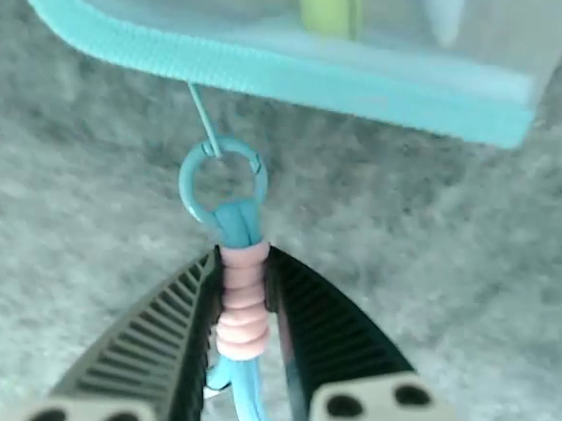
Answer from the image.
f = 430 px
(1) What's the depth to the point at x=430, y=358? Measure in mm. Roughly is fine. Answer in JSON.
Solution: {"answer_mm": 193}
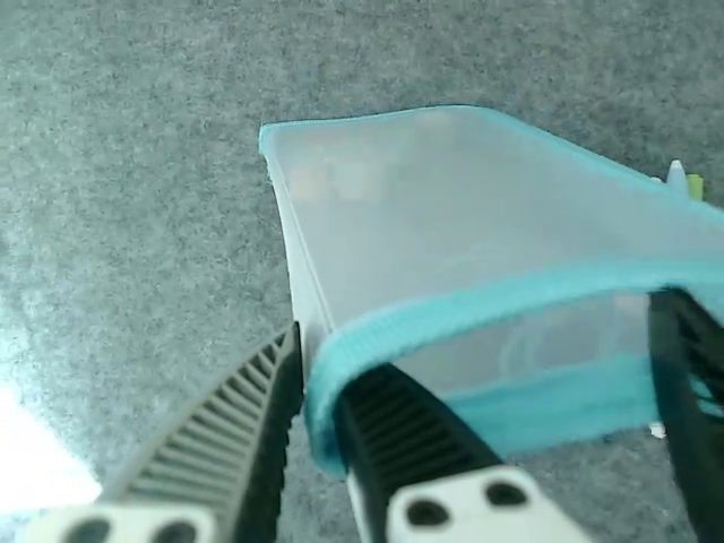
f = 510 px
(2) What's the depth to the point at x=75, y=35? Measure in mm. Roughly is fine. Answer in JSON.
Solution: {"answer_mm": 279}
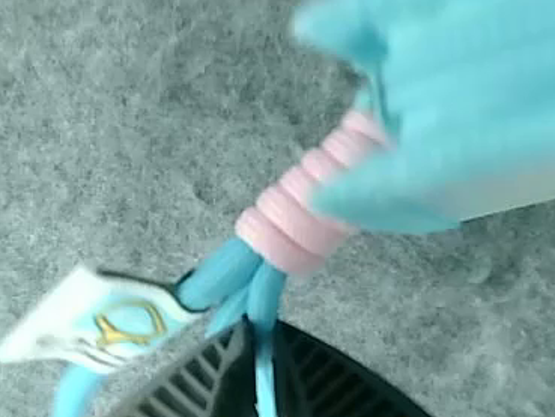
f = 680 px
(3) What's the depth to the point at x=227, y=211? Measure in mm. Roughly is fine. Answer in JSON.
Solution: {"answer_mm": 190}
